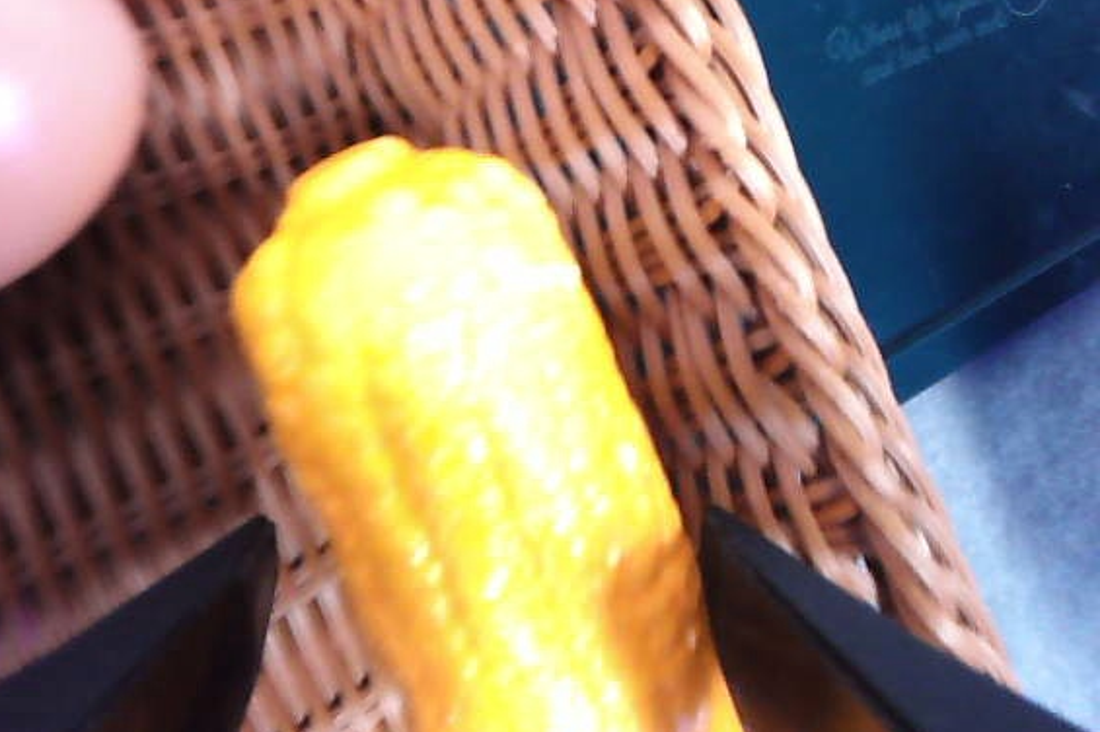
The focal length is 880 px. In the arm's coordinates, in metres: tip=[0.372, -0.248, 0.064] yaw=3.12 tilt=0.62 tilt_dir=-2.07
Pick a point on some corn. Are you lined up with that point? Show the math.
Corn: at (477, 501)
Spot straight below the gripper: (498, 536)
Offset right in the image ≈ -0.009 m
Offset up in the image ≈ 0.006 m
Image right, in the arm's axes = (cos(yaw), sin(yaw)) = (cos(3.12), sin(3.12)) = (-1.000, 0.022)
Image up, in the arm's axes = (-sin(yaw), cos(yaw)) = (-0.022, -1.000)
Move = offset right × image right + offset up × image up = -0.009 × (-1.000, 0.022) + 0.006 × (-0.022, -1.000) = (0.009, -0.006) m
New position = tip + move = (0.372, -0.248) + (0.009, -0.006) = (0.381, -0.254) m
Distance to move = √(0.009² + (-0.006)²) = 0.011 m
Lined up (within 0.02 m)? 0.011 < 0.02, so yes
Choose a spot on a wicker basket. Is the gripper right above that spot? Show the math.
Wicker basket: at (692, 246)
Spot straight below the gripper: (498, 536)
Offset right in the image ≈ 0.022 m
Offset up in the image ≈ 0.039 m
Image right, in the arm's axes = (cos(yaw), sin(yaw)) = (cos(3.12), sin(3.12)) = (-1.000, 0.022)
Image up, in the arm's axes = (-sin(yaw), cos(yaw)) = (-0.022, -1.000)
Move = offset right × image right + offset up × image up = 0.022 × (-1.000, 0.022) + 0.039 × (-0.022, -1.000) = (-0.023, -0.039) m
New position = tip + move = (0.372, -0.248) + (-0.023, -0.039) = (0.349, -0.287) m
Distance to move = √((-0.023)² + (-0.039)²) = 0.045 m
Lined up (within 0.02 m)? 0.045 ≥ 0.02, so no
